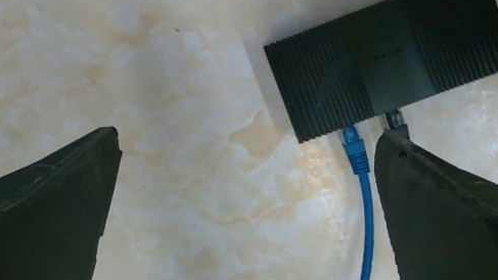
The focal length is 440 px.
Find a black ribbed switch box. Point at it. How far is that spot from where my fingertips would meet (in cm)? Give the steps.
Where the fingertips would meet: at (242, 142), depth ≈ 14.9 cm
Black ribbed switch box: at (420, 43), depth ≈ 26.4 cm
Ahead = object depth - fingertip depth = 26.4 - 14.9 = 11.5 cm
Right of the fingertips ≈ 10.7 cm
Down from the fingertips ≈ -4.4 cm
Distance = √(ahead² + right² + down²) = √(11.5² + 10.7² + (-4.4)²) = 16.3 cm
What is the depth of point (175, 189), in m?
0.311
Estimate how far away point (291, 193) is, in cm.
30.4
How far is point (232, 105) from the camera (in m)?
0.304
